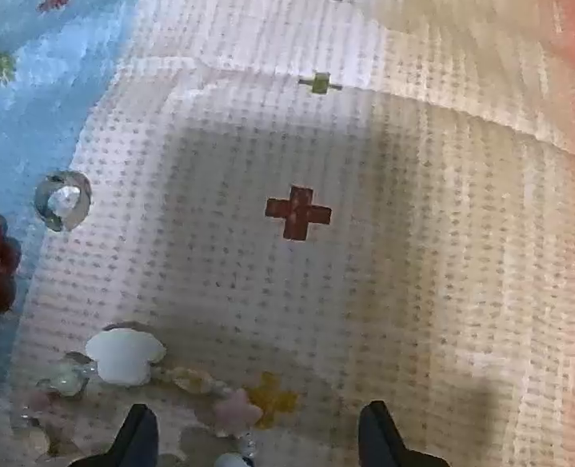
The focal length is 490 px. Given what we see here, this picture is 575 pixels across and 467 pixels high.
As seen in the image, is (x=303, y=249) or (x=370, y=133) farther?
(x=370, y=133)

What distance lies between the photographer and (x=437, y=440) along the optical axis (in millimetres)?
128

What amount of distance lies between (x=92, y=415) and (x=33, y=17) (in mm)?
197

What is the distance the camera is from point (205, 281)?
14.6cm

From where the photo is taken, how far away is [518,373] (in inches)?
5.43

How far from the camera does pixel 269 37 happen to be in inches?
7.59

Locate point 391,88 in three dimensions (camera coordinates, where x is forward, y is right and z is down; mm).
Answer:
(182, 40, -57)

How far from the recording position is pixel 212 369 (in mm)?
134

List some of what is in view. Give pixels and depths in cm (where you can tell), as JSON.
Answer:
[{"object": "pastel bracelet", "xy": [180, 417]}, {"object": "white flower charm", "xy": [124, 357], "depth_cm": 13.4}]

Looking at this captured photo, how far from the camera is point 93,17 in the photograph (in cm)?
20.3

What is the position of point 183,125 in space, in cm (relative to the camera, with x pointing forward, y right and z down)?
(17.2, -3.7, -3.9)

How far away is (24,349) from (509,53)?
229mm

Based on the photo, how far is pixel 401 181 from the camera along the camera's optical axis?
0.164 m

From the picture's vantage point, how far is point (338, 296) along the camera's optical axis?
0.475 ft

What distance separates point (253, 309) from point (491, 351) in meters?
0.075

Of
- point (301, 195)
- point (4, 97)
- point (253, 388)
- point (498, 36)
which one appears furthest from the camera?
point (498, 36)

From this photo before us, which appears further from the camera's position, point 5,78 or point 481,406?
point 5,78
